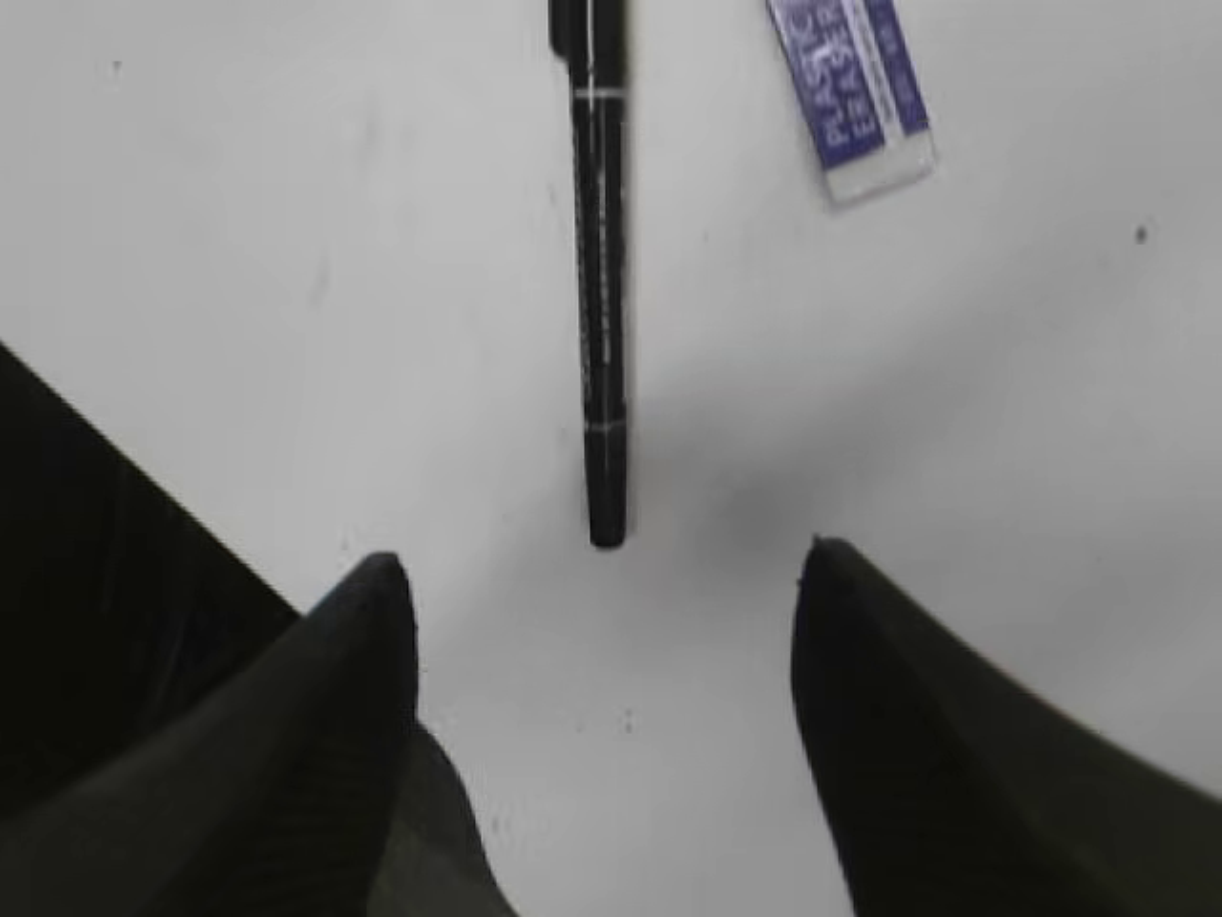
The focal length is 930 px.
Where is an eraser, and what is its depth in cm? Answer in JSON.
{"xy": [854, 86], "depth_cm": 16.1}
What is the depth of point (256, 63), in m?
0.18
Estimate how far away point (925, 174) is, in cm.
17.2
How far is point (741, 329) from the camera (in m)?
0.19
